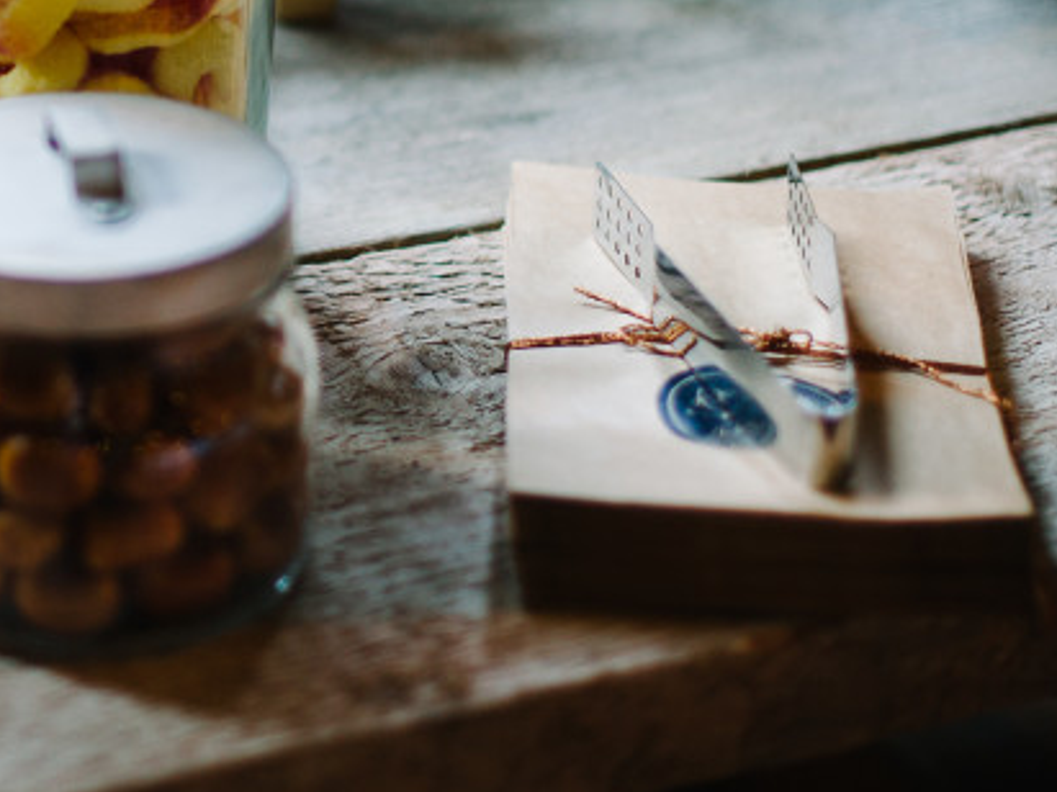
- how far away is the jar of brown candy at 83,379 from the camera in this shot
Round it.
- ~0.78 m
